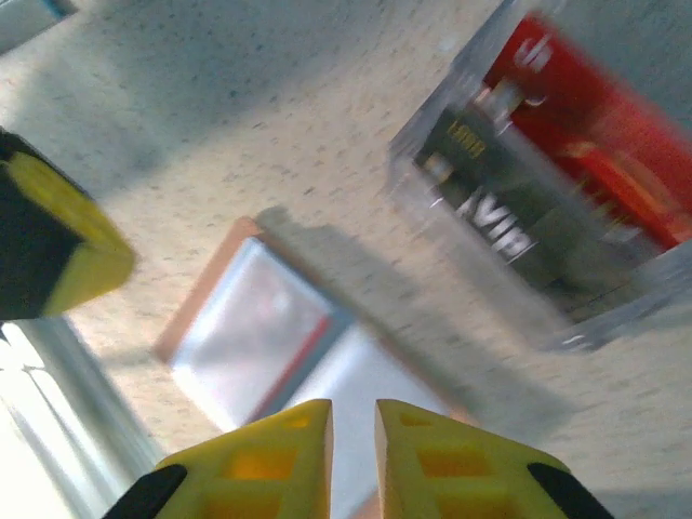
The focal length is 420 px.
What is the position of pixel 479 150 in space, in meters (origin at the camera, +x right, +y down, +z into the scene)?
(0.047, -0.041, 0.152)

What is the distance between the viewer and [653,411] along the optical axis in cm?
17.5

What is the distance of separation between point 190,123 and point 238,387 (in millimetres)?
153

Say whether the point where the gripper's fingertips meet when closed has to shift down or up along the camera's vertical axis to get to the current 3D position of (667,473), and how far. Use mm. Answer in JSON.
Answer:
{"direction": "down", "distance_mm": 53}

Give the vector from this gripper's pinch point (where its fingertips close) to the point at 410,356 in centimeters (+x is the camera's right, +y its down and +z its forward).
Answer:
(3.0, 1.1, 11.6)

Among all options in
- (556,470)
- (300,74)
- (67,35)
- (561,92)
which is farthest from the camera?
(67,35)

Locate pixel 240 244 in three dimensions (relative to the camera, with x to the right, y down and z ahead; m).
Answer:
(-0.060, -0.011, 0.238)

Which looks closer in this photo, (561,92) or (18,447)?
(561,92)

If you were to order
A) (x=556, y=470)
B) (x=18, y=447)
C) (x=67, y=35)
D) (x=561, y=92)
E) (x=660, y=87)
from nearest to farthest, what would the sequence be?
(x=556, y=470)
(x=561, y=92)
(x=660, y=87)
(x=67, y=35)
(x=18, y=447)

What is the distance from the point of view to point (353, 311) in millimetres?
218

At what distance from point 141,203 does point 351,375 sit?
0.552 ft

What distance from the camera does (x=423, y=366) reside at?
0.21 m

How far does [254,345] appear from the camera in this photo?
22.5cm

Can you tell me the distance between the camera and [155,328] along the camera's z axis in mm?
262

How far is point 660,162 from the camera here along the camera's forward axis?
0.410 ft

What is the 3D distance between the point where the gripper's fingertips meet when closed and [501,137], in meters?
0.10

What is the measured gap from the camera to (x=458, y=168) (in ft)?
0.54

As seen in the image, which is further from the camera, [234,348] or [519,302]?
[234,348]

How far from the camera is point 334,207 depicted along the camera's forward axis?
218mm

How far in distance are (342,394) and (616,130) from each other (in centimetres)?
15.8

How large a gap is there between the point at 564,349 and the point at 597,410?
0.03m

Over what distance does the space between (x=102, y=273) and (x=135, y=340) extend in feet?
0.36

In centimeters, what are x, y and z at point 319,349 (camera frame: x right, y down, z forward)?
(-1.4, 4.3, 21.2)

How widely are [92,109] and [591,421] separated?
0.33 meters

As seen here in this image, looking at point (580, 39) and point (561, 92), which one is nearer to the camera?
point (561, 92)

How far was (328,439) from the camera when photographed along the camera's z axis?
0.260 feet

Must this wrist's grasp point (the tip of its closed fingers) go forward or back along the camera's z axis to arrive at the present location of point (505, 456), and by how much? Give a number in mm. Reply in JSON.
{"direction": "back", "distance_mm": 29}
